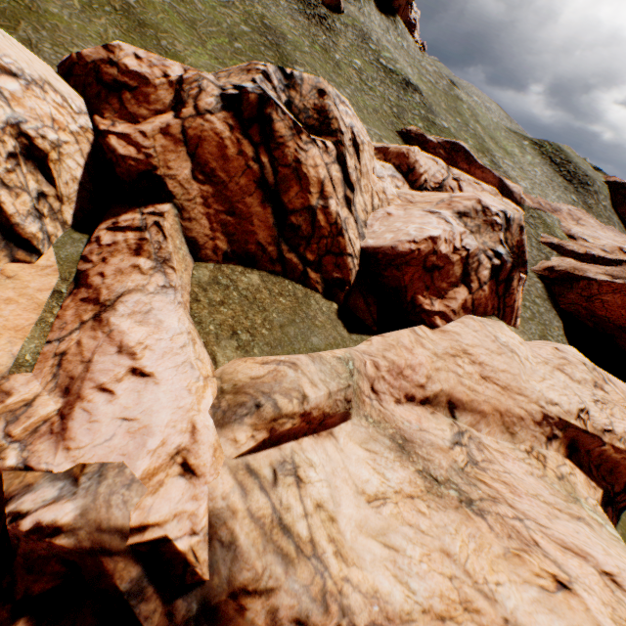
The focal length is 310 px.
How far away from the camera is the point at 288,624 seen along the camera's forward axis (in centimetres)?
742

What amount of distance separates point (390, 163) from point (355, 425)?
24.1 m

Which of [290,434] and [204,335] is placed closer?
[290,434]

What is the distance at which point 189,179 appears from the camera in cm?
1455

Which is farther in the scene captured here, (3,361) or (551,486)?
(551,486)

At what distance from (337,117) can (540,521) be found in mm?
20946

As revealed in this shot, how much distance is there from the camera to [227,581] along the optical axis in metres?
7.38

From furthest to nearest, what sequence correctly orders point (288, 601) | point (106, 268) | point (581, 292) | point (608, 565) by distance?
1. point (581, 292)
2. point (106, 268)
3. point (608, 565)
4. point (288, 601)

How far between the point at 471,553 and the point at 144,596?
9.09 metres

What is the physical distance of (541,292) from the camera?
29859 millimetres

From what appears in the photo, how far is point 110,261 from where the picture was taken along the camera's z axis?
12539mm

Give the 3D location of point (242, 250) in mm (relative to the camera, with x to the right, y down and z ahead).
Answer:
(-3606, -3158, 15914)

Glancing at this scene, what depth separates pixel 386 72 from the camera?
44125 millimetres

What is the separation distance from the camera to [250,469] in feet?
31.2

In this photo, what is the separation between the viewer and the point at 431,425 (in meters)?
14.1

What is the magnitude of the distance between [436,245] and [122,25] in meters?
26.8

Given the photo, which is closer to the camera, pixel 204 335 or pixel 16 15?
pixel 204 335

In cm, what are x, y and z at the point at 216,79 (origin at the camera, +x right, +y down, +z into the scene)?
(-502, -1215, 1630)

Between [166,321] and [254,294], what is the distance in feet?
14.8

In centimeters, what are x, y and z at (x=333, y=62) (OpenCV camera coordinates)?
(247, -3096, 3862)

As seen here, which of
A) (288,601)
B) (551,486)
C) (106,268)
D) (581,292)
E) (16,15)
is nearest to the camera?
(288,601)

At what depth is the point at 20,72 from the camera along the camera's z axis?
11.2 metres

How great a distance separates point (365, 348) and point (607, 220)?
61.7m
